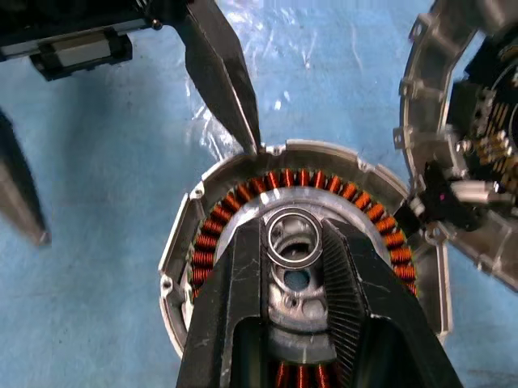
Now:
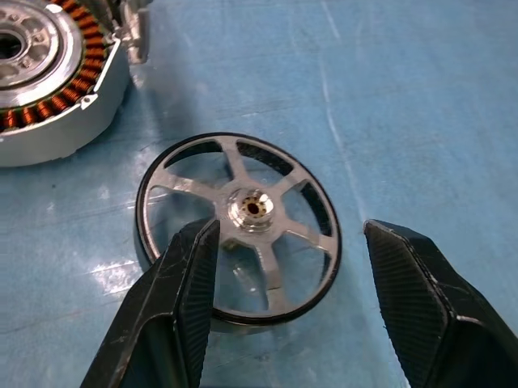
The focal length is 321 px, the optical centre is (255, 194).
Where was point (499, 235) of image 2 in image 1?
out of view
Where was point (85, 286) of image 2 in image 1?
out of view
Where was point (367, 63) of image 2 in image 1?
out of view
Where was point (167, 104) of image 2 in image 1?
hidden
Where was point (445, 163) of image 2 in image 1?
out of view
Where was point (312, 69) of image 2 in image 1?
out of view
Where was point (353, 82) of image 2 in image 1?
out of view
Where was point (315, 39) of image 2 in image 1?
out of view
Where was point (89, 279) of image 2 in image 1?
out of view
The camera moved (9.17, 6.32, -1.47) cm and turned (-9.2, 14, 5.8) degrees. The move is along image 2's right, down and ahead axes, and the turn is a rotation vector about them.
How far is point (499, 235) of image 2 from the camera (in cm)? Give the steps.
Same point in image 1: out of view, so can't triangulate
Depth by eye ~ 18.1 cm
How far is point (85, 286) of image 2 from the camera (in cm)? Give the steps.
Same point in image 1: out of view, so can't triangulate
Depth by eye ~ 12.7 cm
